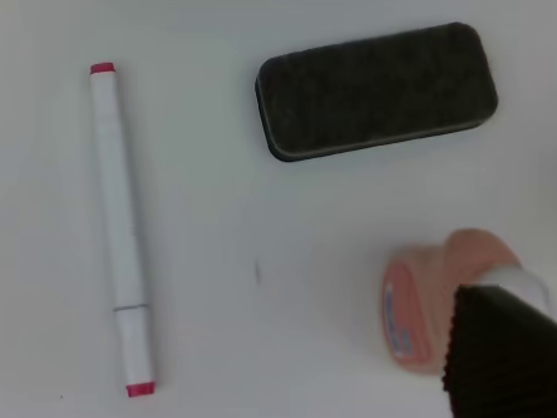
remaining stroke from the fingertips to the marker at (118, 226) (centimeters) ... 19.6
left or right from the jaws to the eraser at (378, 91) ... right
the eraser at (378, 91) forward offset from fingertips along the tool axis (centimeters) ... 23.4
